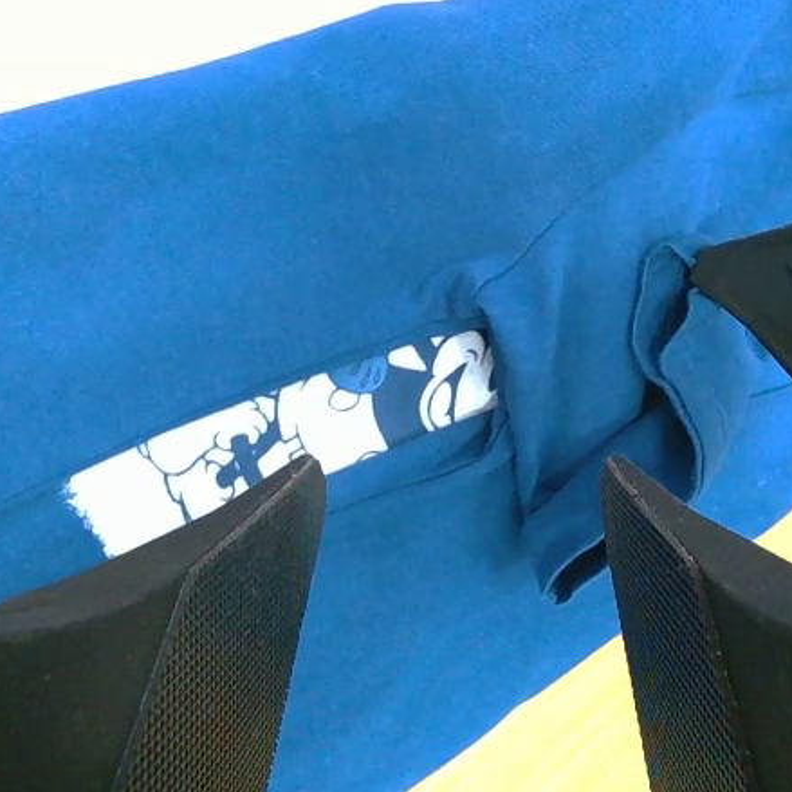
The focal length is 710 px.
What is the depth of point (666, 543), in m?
0.09
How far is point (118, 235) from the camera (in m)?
0.17
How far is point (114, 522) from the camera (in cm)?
18.4
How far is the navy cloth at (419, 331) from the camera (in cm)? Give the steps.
Actual span: about 22.2 cm
Edges: (348, 22), (507, 709)
Span in pixels = sqrt((507 - 348)^2 + (709 - 22)^2) = 705 px
Distance from the camera = focal length * actual span / span in pixels = 710 * 22.2 / 705 = 22.4 cm
